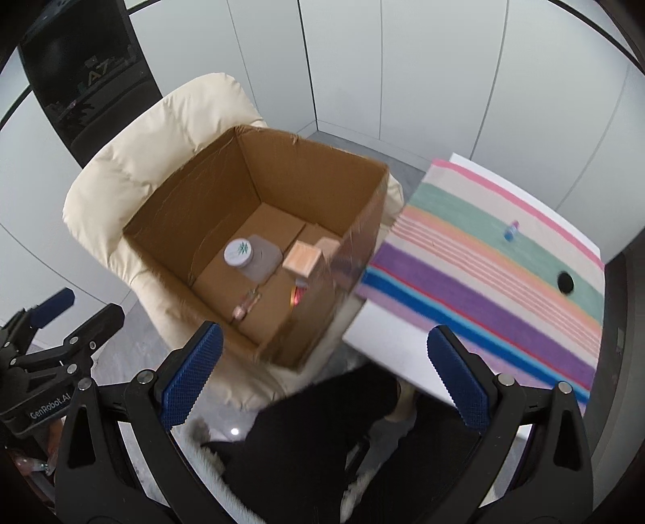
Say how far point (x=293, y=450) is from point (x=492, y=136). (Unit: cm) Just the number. 111.3
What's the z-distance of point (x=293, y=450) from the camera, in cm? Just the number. 23.3
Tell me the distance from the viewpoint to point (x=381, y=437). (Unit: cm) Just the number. 62.2
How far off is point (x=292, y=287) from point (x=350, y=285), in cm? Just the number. 11.4
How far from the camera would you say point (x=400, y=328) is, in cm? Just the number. 35.9
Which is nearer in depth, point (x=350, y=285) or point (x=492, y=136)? point (x=350, y=285)
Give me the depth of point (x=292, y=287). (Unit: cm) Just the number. 44.1
